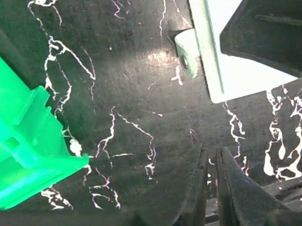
How far into the scene is the holder @ [221, 71], counting from the camera, in millimeters? Leave out the unit.
255
How far into the scene is pixel [70, 110], counting from the camera, in millimeters? Leave out the unit.
272
Checking: how far is pixel [208, 2] from my camera right now, in millimeters? Leave out the unit.
232
Tell me if pixel [103, 92] is beyond 100 mm from the camera. Return a boolean.
true
What's the z-distance of pixel [229, 61] from the camera, in millimeters? Leave out the unit.
252
If I'm looking through this camera, how far away is pixel [177, 56], in millimeters? Leave out the unit.
257
What's the camera depth reading for pixel [77, 135], in millimeters? Leave out the unit.
282
How far off is pixel [84, 20] from whoever took this picture, in millimeters? Leave out the unit.
243
